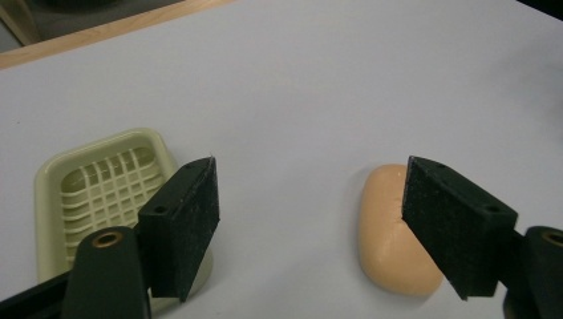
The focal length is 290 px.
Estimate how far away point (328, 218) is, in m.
0.213
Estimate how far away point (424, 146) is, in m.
0.251
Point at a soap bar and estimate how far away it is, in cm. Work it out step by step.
Pixel: (400, 266)
Endpoints: (369, 176), (410, 294)
Apparent size = sqrt((410 - 369)^2 + (294 - 176)^2) = 125 px
Actual size ≈ 8.0 cm
Depth = focal length * actual size / apparent size = 290 * 8.0 / 125 = 18.6 cm
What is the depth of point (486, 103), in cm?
28.3
